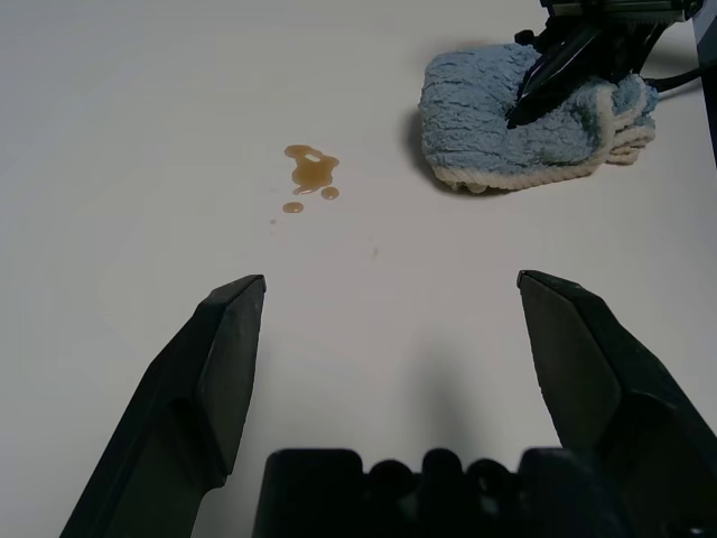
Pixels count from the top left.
Looking at pixel (279, 402) and pixel (402, 221), the camera sits closer to pixel (279, 402).
In this photo, of pixel (281, 259) and pixel (698, 104), the more distant one is pixel (698, 104).
Pixel (279, 402) and pixel (597, 183) sit about 22.3 cm from each other.
Pixel (295, 263) is at a depth of 21.2 cm.
From the lens, pixel (597, 183) is about 26.4 cm away.
Pixel (698, 104) lies at a distance from pixel (310, 458) of about 39.2 cm.
